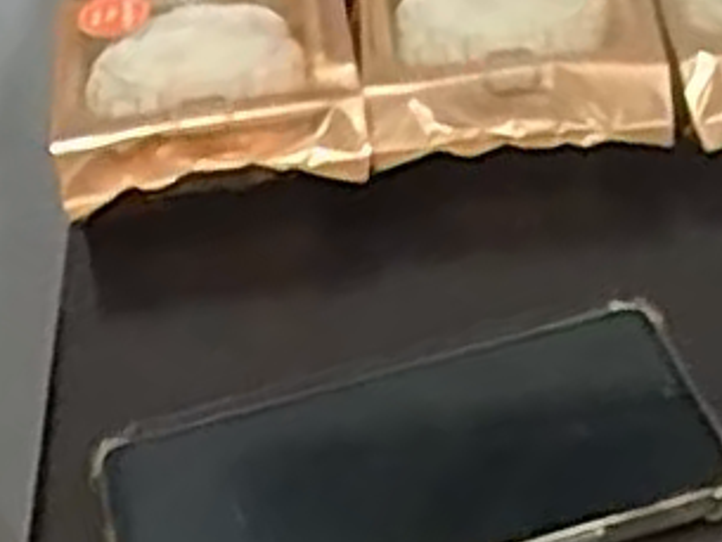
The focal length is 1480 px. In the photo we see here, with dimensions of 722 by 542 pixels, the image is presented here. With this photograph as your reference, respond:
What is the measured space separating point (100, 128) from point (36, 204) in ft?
1.45

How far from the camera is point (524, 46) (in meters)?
0.48

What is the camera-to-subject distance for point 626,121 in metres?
0.47

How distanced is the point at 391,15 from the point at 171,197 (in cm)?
10.4

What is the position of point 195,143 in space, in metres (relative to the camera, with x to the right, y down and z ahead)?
(-0.051, -0.040, 0.474)

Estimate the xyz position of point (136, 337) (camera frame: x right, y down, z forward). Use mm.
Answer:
(-72, 22, 490)

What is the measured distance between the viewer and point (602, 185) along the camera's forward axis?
466mm

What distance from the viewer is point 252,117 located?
0.47 metres

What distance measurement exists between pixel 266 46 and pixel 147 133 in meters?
0.06

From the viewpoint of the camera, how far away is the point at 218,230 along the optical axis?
481 millimetres

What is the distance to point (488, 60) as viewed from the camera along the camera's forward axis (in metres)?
0.48

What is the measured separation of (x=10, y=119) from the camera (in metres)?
0.89

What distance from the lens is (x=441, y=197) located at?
475mm

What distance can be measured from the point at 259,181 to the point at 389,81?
0.173ft

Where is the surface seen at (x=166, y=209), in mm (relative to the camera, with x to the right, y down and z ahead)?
(-61, -19, 481)

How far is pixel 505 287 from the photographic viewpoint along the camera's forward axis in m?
0.48
